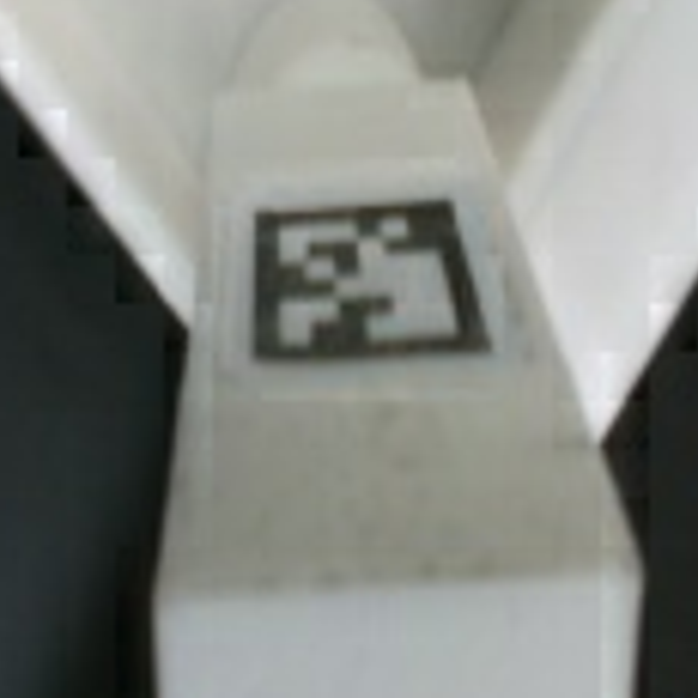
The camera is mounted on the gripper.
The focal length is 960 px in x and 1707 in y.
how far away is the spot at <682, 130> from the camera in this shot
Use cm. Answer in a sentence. The estimated depth of the spot at <682, 130> from the camera is 12 centimeters.
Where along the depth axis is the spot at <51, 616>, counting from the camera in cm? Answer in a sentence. The spot at <51, 616> has a depth from the camera of 16 centimeters.
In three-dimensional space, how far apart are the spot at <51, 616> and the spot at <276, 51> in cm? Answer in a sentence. A string stretched from the spot at <51, 616> to the spot at <276, 51> would measure 7 centimeters.
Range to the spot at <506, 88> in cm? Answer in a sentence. The z-distance from the camera to the spot at <506, 88> is 14 centimeters.
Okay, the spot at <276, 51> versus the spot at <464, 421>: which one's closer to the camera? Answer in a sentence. In the comparison between the spot at <276, 51> and the spot at <464, 421>, the closer to the camera is the spot at <464, 421>.
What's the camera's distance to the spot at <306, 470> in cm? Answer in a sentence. The camera sees the spot at <306, 470> at a depth of 6 centimeters.
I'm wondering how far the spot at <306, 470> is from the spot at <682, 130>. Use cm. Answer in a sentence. In the real scene, the spot at <682, 130> and the spot at <306, 470> are separated by 8 centimeters, point to point.
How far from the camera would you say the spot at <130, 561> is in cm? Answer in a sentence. In camera coordinates, the spot at <130, 561> has a depth of 16 centimeters.
